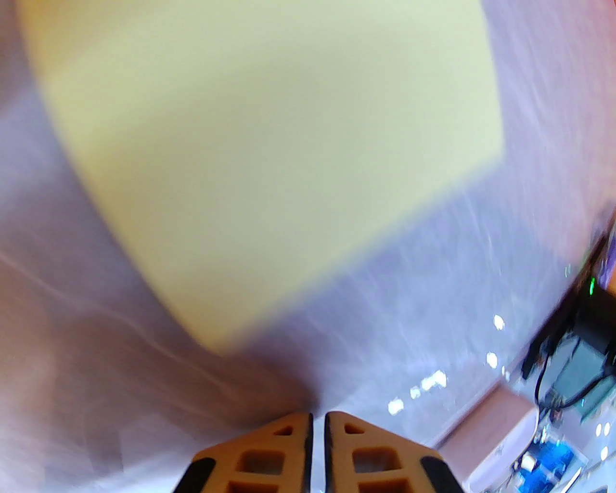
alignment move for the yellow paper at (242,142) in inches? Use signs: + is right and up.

(-0.2, 3.0)

